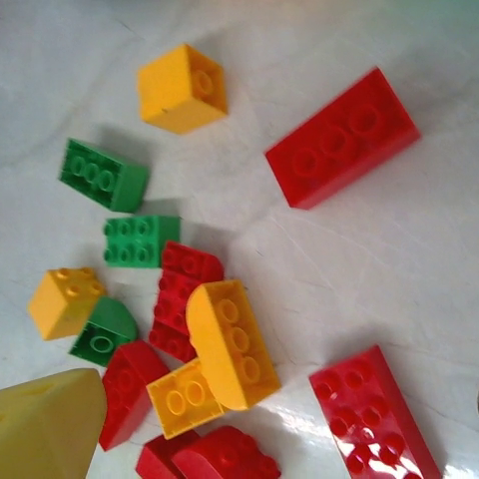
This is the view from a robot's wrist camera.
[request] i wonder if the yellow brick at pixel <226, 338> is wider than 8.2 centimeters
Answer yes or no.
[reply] no
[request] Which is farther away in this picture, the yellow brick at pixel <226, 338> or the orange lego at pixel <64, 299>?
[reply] orange lego
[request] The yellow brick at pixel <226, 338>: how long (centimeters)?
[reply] 6.3
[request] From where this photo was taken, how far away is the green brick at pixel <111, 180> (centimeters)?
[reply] 25.7
